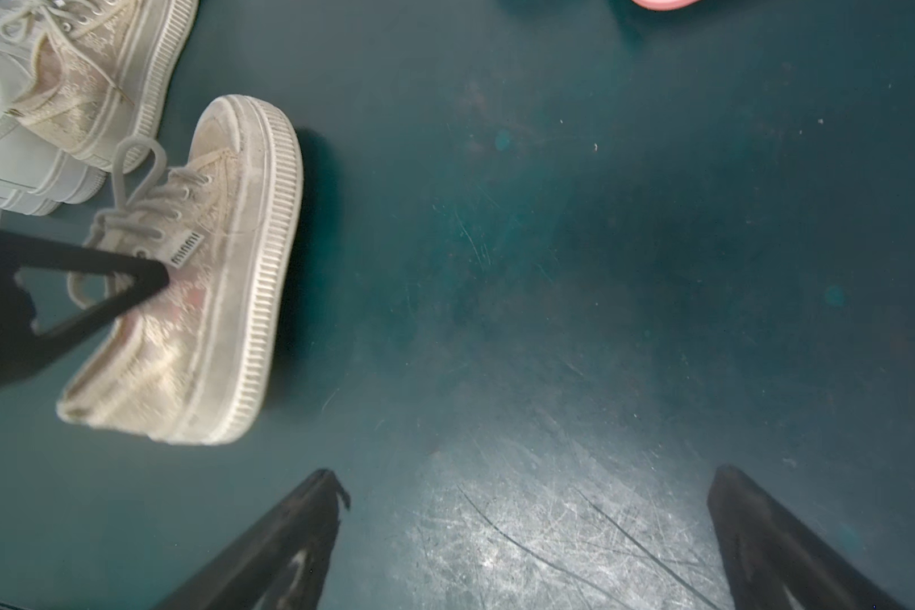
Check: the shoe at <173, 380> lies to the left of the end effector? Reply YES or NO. YES
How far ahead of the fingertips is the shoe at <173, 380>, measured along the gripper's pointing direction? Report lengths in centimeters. 12.6
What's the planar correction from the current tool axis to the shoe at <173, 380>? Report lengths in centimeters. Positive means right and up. -22.1, -7.5
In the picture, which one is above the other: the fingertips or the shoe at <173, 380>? the shoe at <173, 380>
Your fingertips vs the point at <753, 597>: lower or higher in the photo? higher
